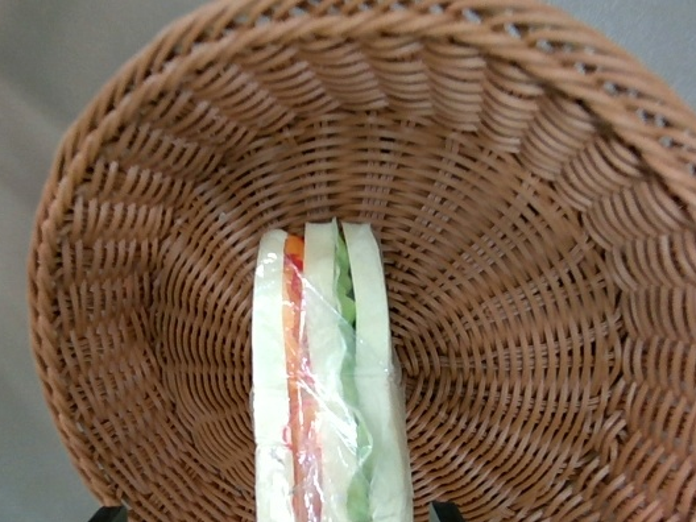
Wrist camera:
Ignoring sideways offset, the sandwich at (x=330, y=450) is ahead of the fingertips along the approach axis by 7 mm.
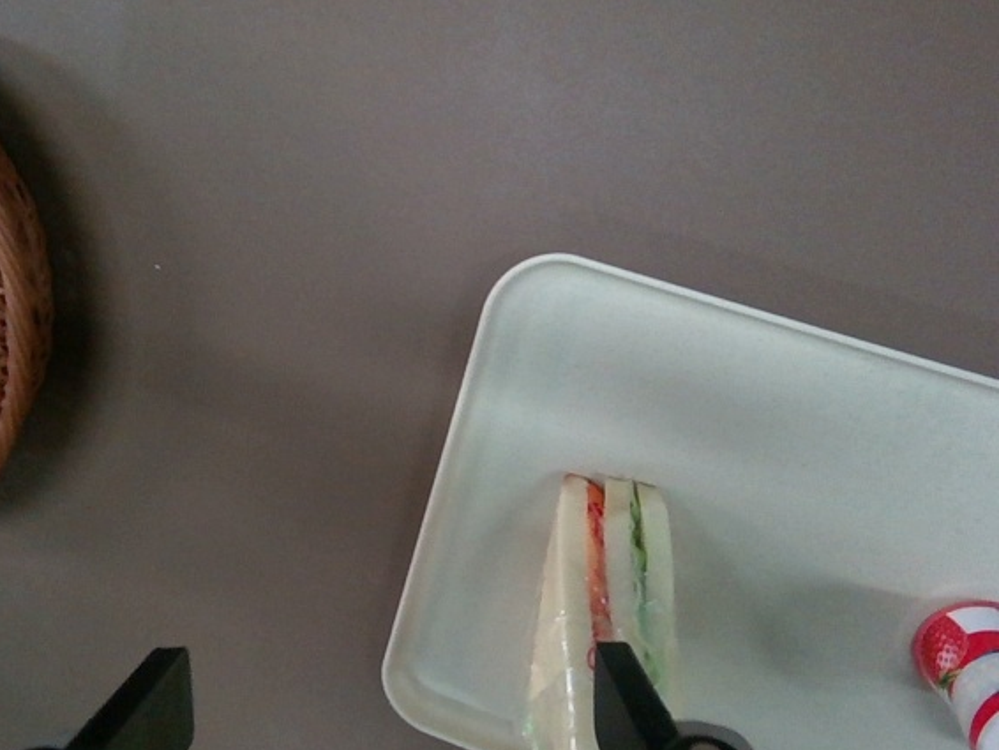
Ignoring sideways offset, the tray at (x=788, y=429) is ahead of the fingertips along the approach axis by 140 mm.
